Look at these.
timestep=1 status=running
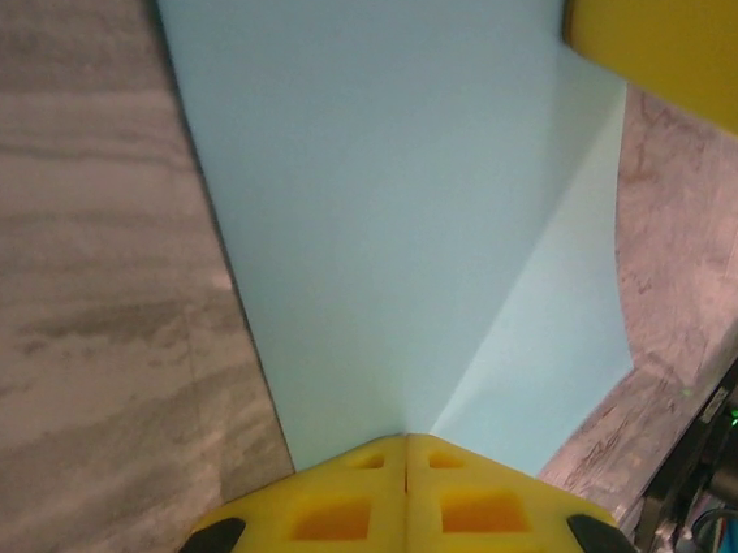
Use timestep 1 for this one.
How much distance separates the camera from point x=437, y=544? 0.057 meters
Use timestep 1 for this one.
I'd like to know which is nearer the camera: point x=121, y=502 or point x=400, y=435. Point x=121, y=502
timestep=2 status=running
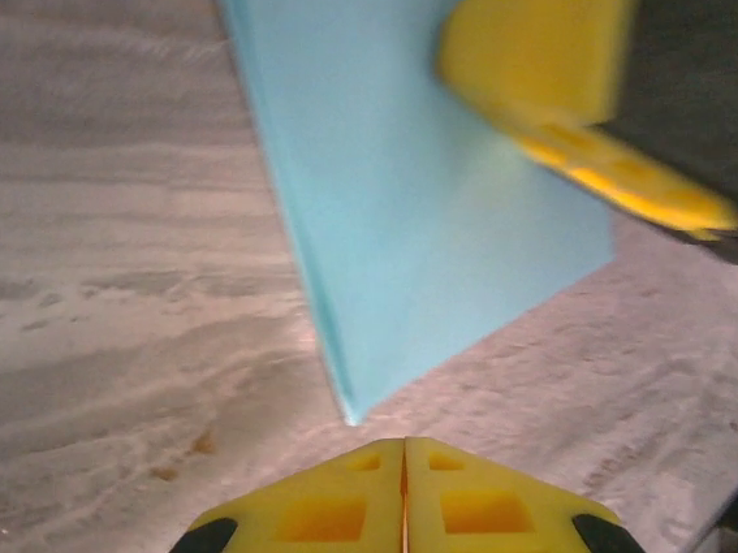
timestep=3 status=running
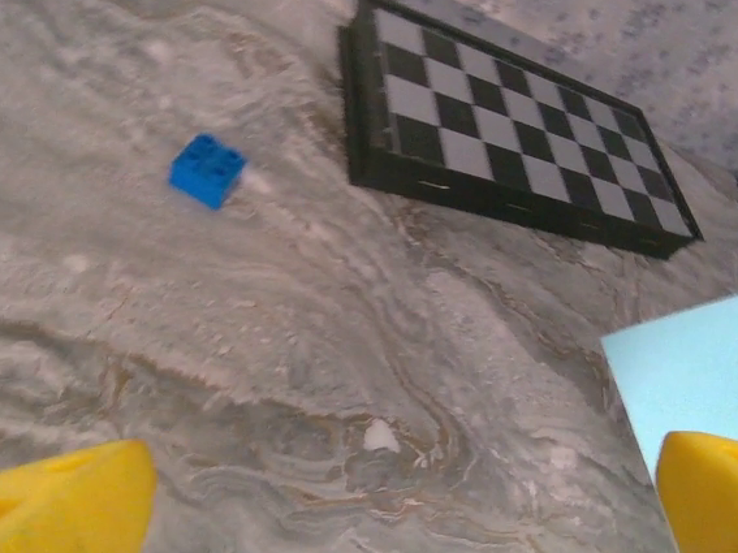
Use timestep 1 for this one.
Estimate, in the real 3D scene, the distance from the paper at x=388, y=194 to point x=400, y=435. 0.045 meters
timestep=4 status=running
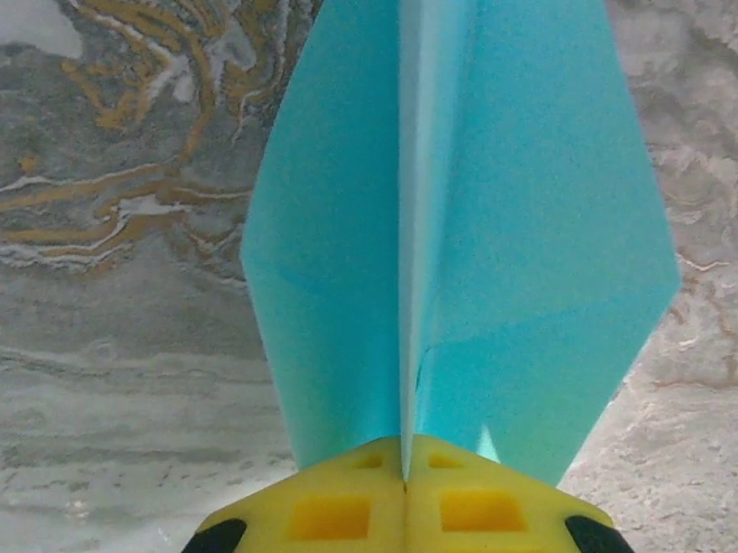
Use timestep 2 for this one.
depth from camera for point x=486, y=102 0.096 meters
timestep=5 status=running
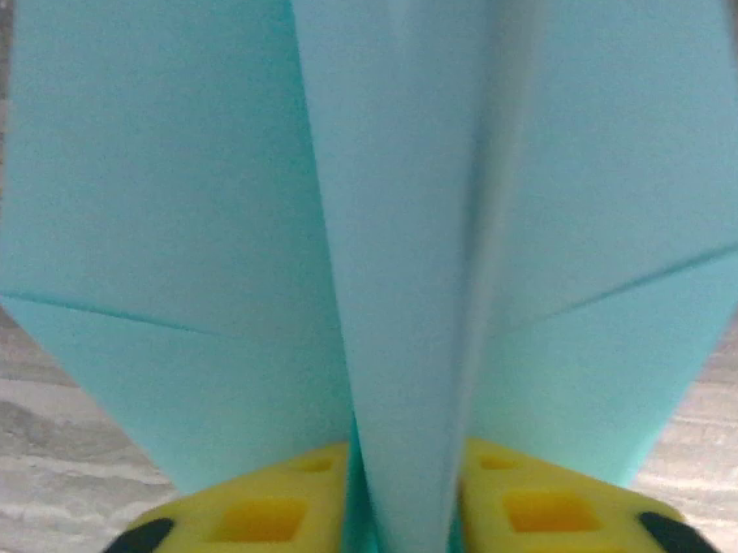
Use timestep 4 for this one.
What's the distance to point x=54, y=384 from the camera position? 0.093 meters
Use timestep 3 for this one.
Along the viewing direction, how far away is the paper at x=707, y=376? 0.285 meters
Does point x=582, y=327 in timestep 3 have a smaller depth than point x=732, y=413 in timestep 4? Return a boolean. False
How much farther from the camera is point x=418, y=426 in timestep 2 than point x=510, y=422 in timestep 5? 0.041 meters
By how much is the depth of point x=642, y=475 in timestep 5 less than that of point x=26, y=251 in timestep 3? 0.157 meters
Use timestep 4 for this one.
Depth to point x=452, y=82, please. 0.087 meters
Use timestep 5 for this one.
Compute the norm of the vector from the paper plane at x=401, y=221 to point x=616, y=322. 0.039 meters
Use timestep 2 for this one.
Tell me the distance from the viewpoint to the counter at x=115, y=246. 0.081 meters
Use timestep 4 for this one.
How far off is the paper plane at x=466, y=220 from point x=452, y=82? 0.024 meters
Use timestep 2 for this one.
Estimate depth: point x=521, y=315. 0.138 meters
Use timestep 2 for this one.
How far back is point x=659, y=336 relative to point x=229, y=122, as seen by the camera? 0.097 meters
